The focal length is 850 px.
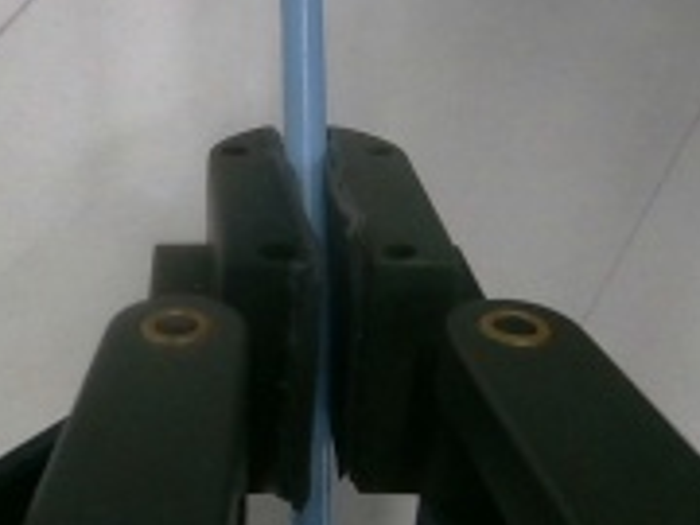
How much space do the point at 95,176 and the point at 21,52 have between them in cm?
2.2

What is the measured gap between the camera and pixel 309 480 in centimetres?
9.1

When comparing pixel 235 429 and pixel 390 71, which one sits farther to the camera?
pixel 390 71

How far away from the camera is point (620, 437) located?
0.07 metres

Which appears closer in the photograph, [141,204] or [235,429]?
[235,429]

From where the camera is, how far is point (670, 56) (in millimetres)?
148

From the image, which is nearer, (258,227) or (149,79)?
(258,227)

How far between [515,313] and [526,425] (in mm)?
17

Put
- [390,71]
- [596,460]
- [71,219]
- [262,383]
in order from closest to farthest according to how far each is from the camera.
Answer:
[596,460] < [262,383] < [71,219] < [390,71]

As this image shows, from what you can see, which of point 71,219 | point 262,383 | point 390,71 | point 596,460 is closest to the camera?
point 596,460

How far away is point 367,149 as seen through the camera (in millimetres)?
106

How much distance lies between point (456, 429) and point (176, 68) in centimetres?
7.2

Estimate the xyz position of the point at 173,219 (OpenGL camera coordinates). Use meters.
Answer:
(-0.025, 0.006, -0.115)

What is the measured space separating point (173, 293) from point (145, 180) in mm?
31

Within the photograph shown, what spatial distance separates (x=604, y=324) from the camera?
0.13 m

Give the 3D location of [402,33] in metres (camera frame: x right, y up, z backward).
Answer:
(0.008, 0.036, -0.135)

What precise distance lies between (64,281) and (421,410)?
0.05 meters

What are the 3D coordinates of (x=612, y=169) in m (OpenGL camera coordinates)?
(0.040, 0.014, -0.138)

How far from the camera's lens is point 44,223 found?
0.358 feet

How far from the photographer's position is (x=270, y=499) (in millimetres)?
104

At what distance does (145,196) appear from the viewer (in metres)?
0.12

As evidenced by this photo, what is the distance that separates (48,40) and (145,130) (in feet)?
0.06

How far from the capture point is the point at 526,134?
0.14 m
